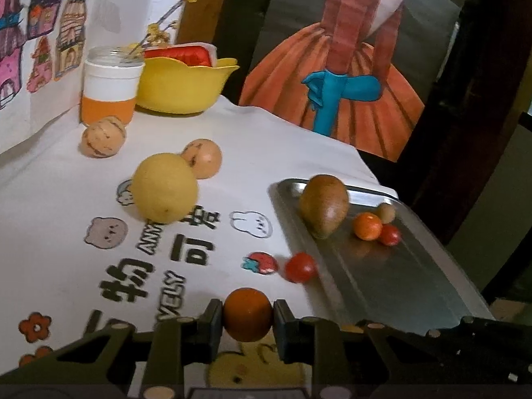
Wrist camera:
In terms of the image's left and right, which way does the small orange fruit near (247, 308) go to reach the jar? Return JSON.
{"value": "left"}
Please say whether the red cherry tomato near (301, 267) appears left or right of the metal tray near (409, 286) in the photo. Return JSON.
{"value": "left"}
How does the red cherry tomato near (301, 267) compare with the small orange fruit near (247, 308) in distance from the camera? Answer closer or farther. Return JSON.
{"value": "farther"}
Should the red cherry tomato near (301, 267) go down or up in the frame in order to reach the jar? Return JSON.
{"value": "up"}
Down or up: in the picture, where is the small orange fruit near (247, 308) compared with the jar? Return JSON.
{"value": "down"}
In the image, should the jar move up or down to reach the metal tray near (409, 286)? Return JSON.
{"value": "down"}
